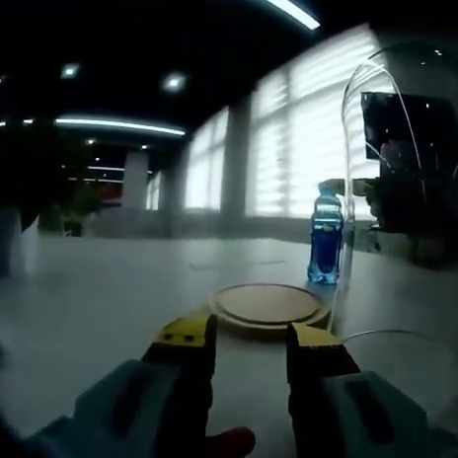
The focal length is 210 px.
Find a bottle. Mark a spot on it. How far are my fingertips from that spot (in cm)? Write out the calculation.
Where the fingertips would meet: pixel (254, 309), depth ≈ 12.4 cm
Bottle: pixel (324, 271), depth ≈ 42.0 cm
Ahead = object depth − fingertip depth = 42.0 − 12.4 = 29.6 cm
Right of the fingertips ≈ 14.2 cm
Down from the fingertips ≈ 4.1 cm
Total distance = √(ahead² + right² + down²) = √(29.6² + 14.2² + 4.1²) = 33.1 cm
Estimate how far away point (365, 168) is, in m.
1.305
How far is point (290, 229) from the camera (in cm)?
189.2
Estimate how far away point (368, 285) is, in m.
0.402
